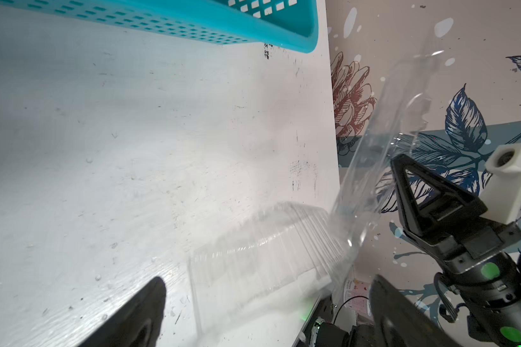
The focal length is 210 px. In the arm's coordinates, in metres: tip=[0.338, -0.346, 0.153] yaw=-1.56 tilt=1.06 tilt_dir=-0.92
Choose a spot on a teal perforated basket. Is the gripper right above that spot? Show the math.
Teal perforated basket: at (221, 11)
Going straight down, the gripper lands at: (128, 239)
Gap right in the image ≈ -0.005 m (measured parallel to the ground, though from here the point appears right of the landing spot)
Gap up in the image ≈ 0.130 m
Image right, in the arm's axes = (cos(yaw), sin(yaw)) = (cos(-1.56), sin(-1.56)) = (0.011, -1.000)
Image up, in the arm's axes = (-sin(yaw), cos(yaw)) = (1.000, 0.011)
Move = gap right × image right + gap up × image up = -0.005 × (0.011, -1.000) + 0.130 × (1.000, 0.011) = (0.130, 0.006) m
Goal = tip + move = (0.338, -0.346) + (0.130, 0.006) = (0.468, -0.340) m
Length of the move = √(0.130² + 0.006²) = 0.130 m
Lined up (within 0.02 m)? 0.130 ≥ 0.02, so no
